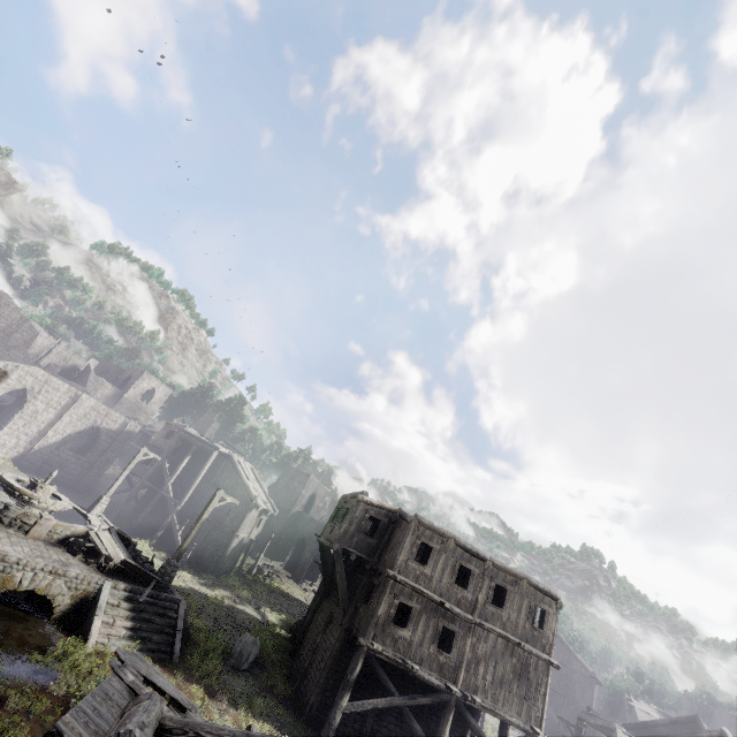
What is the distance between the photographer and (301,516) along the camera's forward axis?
46656mm

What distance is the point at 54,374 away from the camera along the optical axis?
1905 inches

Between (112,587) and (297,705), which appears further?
(297,705)

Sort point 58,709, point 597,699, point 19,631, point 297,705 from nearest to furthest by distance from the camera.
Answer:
point 58,709 → point 19,631 → point 297,705 → point 597,699

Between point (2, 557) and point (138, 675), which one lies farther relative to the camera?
point (2, 557)

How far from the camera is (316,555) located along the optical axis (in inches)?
1825

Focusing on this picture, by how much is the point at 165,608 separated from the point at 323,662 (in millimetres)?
7642

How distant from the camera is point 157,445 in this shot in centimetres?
3575

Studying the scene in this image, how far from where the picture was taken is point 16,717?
8680mm

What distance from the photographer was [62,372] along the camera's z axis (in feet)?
186

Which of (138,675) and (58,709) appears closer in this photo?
(138,675)

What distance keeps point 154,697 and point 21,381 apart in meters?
37.4

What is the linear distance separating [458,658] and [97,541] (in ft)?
55.2

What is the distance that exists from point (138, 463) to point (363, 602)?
2748 centimetres

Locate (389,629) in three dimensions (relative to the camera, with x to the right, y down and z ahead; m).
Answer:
(0.93, 11.45, 16.17)

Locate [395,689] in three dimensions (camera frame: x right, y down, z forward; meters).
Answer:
(1.15, 13.65, 15.69)

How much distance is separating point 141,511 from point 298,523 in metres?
18.2

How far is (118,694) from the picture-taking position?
253 inches

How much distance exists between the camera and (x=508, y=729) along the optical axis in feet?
59.8

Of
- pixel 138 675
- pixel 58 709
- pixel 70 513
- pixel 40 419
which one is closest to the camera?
pixel 138 675

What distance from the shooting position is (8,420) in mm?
31031

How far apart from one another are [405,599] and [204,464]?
86.9 feet

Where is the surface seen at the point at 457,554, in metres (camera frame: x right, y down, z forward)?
(4.47, 9.32, 18.47)
